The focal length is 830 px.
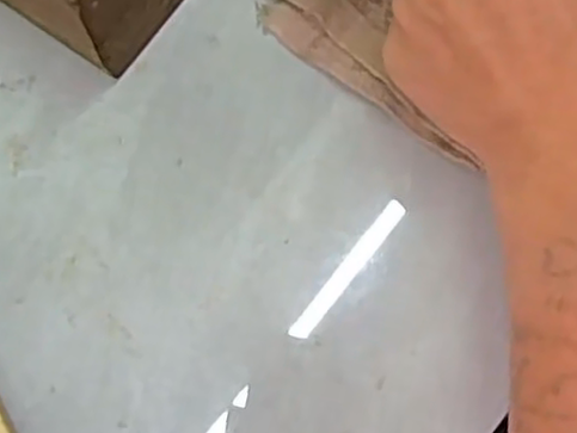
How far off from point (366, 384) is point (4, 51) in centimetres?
19.4

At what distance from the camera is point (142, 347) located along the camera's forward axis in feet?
0.990

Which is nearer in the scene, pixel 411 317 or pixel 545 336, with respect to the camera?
pixel 545 336

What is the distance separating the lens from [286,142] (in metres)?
0.325

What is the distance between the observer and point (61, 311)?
1.003 ft

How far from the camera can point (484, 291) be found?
302 millimetres

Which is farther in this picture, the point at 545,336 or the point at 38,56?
the point at 38,56

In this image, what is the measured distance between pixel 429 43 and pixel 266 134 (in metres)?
0.090

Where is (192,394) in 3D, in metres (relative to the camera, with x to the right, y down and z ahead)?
(-0.035, 0.065, 0.297)

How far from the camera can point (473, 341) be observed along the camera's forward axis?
11.74 inches

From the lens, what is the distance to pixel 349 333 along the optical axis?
0.995 ft

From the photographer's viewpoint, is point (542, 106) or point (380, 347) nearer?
point (542, 106)

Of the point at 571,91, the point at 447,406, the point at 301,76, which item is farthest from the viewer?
the point at 301,76

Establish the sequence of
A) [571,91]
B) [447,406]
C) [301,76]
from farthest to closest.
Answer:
[301,76] > [447,406] > [571,91]

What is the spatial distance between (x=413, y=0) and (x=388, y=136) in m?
0.079

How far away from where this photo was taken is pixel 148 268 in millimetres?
310

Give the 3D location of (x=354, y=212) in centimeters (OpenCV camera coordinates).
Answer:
(2.5, -0.1, 31.6)

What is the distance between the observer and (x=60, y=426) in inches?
11.65

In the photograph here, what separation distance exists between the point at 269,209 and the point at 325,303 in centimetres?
4.3

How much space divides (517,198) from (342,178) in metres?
0.085

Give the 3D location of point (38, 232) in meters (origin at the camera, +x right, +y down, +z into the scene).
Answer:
(-0.095, 0.006, 0.313)

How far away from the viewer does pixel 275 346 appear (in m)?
0.303

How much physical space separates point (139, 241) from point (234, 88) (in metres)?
0.072
